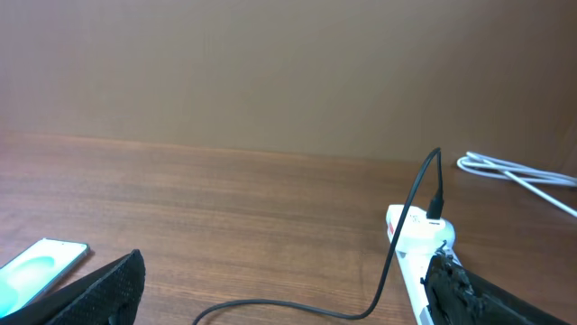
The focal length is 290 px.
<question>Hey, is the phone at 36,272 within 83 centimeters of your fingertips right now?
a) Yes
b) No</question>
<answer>a</answer>
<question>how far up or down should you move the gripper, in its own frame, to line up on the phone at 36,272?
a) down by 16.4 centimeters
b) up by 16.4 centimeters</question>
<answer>a</answer>
